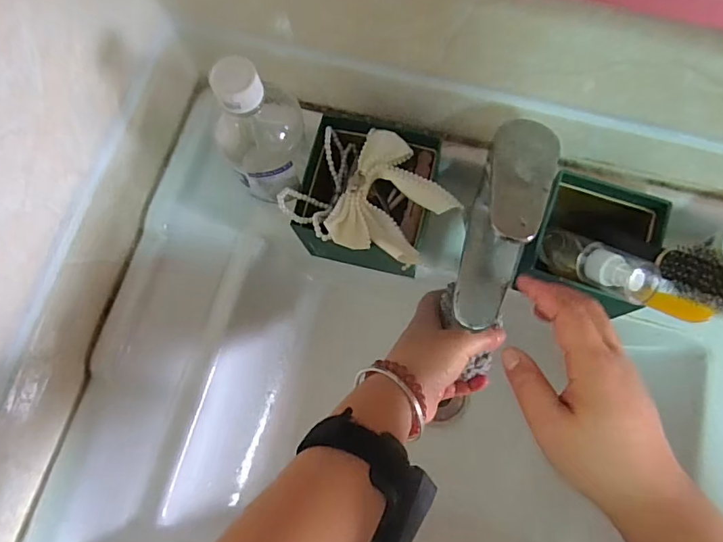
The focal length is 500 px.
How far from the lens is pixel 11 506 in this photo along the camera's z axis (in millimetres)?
388

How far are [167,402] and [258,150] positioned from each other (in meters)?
0.23

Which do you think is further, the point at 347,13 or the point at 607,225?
the point at 607,225

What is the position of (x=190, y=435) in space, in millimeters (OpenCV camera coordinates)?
(-148, 144, 444)

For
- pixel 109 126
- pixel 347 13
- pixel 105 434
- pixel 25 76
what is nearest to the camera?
pixel 25 76

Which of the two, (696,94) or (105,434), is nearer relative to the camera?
(696,94)

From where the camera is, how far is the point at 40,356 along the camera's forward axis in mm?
373

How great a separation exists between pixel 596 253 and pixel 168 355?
1.198 feet

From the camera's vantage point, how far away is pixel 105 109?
37.4 cm

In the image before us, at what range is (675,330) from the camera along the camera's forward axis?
43.6 centimetres

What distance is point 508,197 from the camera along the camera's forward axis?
27.9 cm

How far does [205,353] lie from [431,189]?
24.8cm

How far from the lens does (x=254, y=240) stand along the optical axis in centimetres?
48.0

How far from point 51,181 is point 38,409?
0.563ft

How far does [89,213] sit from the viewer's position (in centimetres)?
38.7

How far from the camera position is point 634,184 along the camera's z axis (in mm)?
421

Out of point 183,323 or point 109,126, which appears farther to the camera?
point 183,323

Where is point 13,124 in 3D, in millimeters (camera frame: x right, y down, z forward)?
(-204, -86, 303)

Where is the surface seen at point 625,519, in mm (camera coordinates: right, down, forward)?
(139, 130, 254)

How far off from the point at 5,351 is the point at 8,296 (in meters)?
0.04

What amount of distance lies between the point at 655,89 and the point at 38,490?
0.55m

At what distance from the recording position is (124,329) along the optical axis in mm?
438

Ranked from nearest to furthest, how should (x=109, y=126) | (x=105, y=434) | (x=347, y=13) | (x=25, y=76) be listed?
(x=25, y=76), (x=347, y=13), (x=109, y=126), (x=105, y=434)
